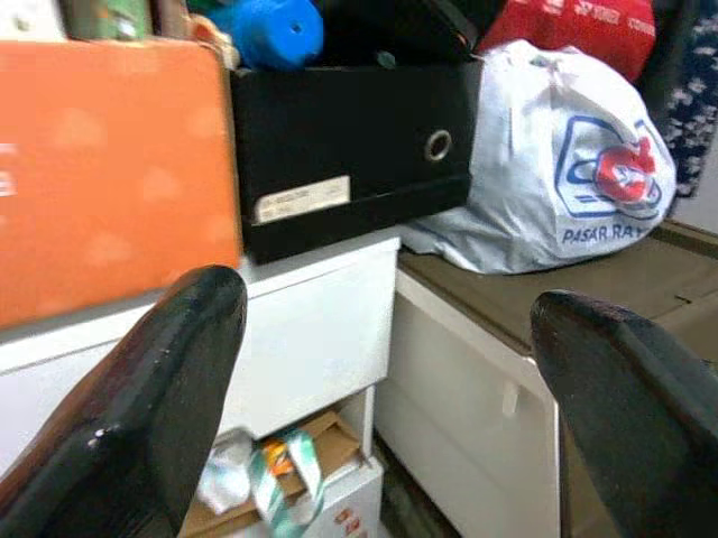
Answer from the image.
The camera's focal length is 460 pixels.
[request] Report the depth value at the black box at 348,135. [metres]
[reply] 0.311 m
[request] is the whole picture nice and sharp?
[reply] no, it looks soft and a bit blurry, especially toward the left side.
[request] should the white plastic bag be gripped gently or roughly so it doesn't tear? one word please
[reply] gently
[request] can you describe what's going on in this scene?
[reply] two dark gripper fingers reach in from the bottom corners toward a cluttered storage area. an orange box and a black box sit on a white surface at the left, and a stuffed white plastic bag with a red and blue logo rests on a brownish surface at the right. lower down there's an open cardboard box with some small items in it.
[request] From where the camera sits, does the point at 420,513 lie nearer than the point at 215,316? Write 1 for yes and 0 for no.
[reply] 0
